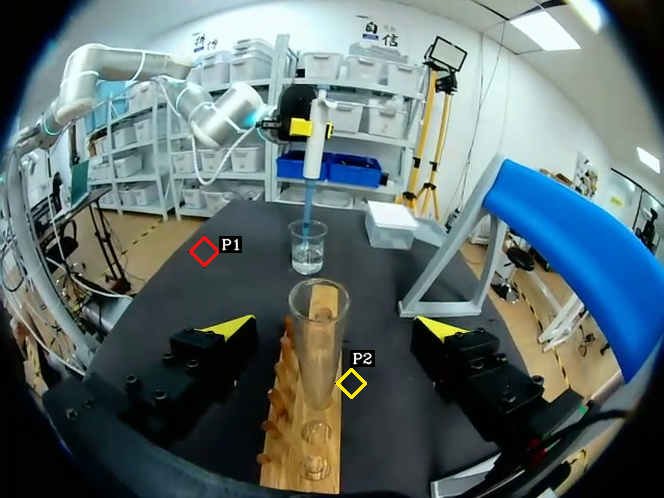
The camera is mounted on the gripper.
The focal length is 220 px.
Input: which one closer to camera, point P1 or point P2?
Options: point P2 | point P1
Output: point P2
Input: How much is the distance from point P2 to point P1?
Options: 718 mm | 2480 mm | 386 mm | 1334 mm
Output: 386 mm
